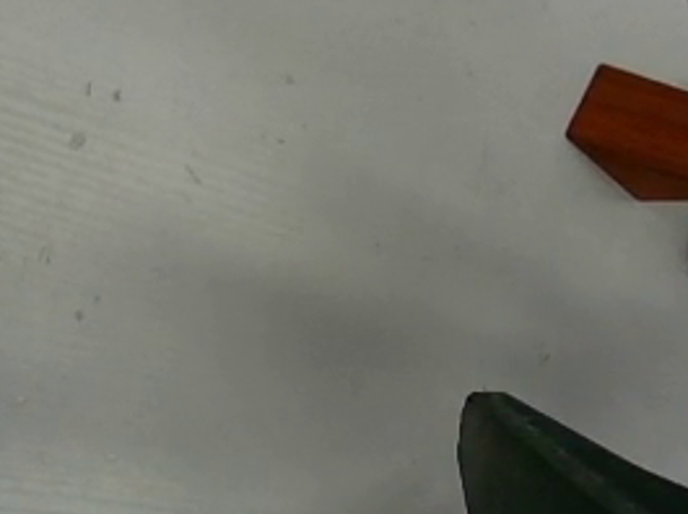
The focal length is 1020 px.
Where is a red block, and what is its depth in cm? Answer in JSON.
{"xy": [686, 138], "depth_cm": 32.2}
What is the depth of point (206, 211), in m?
0.280
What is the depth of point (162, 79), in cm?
27.2
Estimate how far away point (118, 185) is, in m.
0.269
